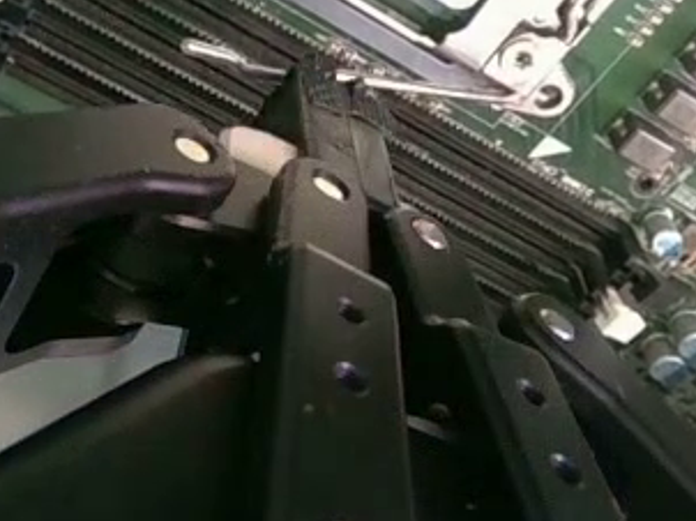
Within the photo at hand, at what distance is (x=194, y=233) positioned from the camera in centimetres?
10.7

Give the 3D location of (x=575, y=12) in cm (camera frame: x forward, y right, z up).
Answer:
(17.1, 4.2, 4.6)

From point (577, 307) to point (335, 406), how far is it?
0.140 meters

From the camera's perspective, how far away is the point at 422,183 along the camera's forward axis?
19.7cm

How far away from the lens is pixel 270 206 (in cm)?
11.6

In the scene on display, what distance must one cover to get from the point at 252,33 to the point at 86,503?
0.407ft

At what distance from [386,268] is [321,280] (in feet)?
0.082

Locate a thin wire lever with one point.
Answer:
(222, 56)

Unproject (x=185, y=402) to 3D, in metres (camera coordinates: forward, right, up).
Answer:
(0.080, -0.014, -0.012)

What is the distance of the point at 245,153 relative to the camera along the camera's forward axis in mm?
125

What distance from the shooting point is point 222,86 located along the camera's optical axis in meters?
0.181

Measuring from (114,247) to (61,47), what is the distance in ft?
0.280

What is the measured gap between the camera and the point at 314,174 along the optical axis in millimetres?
121

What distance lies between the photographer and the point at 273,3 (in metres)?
0.173

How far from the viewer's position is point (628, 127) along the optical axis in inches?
7.41

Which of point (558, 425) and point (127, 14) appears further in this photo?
point (127, 14)

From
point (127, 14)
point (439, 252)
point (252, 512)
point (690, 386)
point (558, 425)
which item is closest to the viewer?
point (252, 512)

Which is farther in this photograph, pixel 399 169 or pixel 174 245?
pixel 399 169
